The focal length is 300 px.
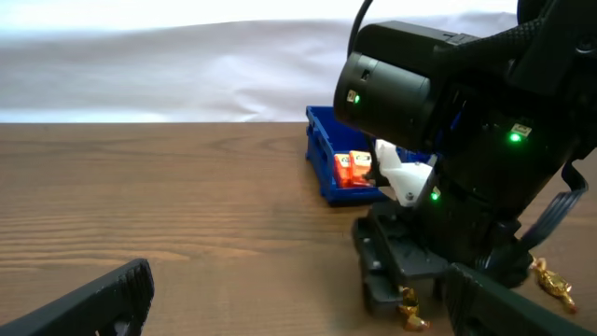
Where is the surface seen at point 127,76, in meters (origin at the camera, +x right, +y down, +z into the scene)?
(-0.294, -0.165, 0.536)

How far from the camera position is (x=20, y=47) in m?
0.494

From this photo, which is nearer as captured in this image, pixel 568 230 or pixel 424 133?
pixel 424 133

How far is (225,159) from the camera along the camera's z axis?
48.4 cm

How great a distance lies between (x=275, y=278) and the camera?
296 mm

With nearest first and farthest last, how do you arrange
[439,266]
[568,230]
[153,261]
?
[439,266] < [153,261] < [568,230]

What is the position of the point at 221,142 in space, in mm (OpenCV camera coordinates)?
(-124, -47, 534)

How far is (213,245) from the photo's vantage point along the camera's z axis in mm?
328

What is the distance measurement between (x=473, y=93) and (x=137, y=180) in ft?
1.353

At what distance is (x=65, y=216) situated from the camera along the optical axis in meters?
0.352

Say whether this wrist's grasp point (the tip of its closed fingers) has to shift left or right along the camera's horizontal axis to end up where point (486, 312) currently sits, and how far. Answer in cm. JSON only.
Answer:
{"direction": "right", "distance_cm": 4.6}

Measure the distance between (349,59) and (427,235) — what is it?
125 millimetres

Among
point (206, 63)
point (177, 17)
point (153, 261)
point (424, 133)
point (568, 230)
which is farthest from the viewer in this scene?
point (206, 63)

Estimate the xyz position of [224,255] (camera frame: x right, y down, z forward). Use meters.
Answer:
(-0.071, 0.091, 0.318)

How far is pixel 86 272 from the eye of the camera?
0.289 meters

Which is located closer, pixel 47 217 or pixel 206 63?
pixel 47 217

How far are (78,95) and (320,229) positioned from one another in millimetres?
503

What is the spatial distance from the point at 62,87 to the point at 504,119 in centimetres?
65.3

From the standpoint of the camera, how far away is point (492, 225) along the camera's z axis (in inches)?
6.79

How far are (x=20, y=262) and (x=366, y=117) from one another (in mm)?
352

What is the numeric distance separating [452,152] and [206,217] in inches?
11.13

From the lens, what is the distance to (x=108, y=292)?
80mm

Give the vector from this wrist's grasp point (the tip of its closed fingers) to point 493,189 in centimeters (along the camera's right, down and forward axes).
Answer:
(10.9, -2.4, 6.5)

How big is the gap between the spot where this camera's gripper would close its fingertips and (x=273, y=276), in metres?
0.214

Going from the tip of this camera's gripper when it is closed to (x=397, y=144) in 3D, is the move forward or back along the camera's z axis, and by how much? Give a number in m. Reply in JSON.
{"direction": "forward", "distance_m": 0.080}

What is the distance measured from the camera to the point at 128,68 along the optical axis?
52.9cm

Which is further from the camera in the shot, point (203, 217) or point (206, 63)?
point (206, 63)
